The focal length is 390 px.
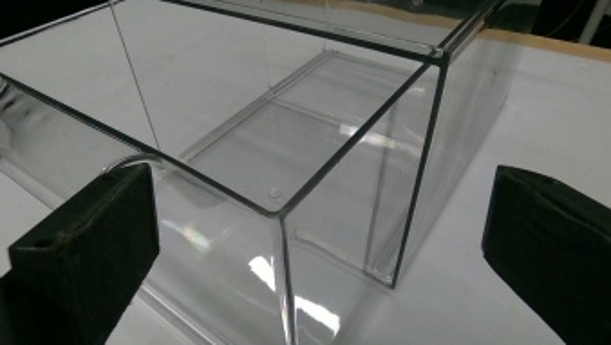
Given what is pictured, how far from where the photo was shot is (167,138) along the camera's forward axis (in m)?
0.23

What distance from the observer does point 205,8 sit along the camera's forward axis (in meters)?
0.14

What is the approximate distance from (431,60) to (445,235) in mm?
121

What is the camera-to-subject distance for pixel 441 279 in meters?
0.18

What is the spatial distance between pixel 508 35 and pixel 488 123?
0.235 ft

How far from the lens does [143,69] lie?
193 mm

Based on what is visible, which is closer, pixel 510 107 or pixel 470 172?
pixel 470 172

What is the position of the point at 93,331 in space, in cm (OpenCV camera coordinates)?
(-3.7, 2.8, 6.7)

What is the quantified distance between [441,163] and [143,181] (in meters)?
0.12

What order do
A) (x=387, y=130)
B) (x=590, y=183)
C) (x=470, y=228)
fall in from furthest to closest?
(x=590, y=183)
(x=470, y=228)
(x=387, y=130)

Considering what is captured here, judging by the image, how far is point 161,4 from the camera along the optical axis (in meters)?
0.16

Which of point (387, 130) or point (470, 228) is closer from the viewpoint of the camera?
point (387, 130)

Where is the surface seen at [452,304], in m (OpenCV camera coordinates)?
(0.064, 0.058, 0.174)

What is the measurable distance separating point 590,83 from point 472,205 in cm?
17.4

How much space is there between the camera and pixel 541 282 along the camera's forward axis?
0.08 meters

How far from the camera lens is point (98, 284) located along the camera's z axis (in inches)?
2.68

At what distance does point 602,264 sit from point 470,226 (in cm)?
14.3

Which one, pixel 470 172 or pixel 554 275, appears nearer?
pixel 554 275

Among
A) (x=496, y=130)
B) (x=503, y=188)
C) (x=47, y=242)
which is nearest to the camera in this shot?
(x=47, y=242)

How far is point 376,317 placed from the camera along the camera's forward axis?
17.0 centimetres

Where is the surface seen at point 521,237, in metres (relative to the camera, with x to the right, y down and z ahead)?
(0.045, 0.014, 0.084)

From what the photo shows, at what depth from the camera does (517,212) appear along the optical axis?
0.09 metres

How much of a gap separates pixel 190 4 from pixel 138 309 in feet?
0.43
